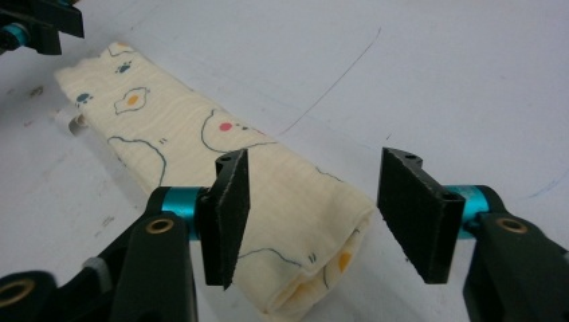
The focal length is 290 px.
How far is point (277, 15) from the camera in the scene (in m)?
0.270

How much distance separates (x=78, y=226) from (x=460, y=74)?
0.874 ft

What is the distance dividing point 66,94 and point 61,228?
0.113 meters

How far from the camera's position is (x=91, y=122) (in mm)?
220

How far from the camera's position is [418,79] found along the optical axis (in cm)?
18.3

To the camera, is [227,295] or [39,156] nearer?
[227,295]

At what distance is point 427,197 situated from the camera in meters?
0.074

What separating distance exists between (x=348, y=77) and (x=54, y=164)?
0.248 metres

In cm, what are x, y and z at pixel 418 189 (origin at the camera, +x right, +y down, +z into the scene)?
(3.6, 0.8, 7.8)

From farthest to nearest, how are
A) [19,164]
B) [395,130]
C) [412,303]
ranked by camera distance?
[19,164]
[395,130]
[412,303]

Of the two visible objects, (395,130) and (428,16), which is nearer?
(395,130)

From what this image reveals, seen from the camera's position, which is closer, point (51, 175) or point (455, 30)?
point (455, 30)

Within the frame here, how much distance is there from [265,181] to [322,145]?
47 millimetres

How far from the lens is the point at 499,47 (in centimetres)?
17.9

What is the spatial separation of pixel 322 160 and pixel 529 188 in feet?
0.322

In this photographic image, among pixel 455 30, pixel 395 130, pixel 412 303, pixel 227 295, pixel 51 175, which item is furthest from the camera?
pixel 51 175

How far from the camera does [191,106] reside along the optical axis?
0.651 ft

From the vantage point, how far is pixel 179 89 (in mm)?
218

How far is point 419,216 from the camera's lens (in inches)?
3.05

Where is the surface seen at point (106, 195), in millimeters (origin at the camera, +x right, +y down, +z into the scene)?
(-125, 24, 205)

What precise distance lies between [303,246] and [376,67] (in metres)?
0.138

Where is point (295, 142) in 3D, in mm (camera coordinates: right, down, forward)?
(7, -11, 183)

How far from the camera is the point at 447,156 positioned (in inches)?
5.94
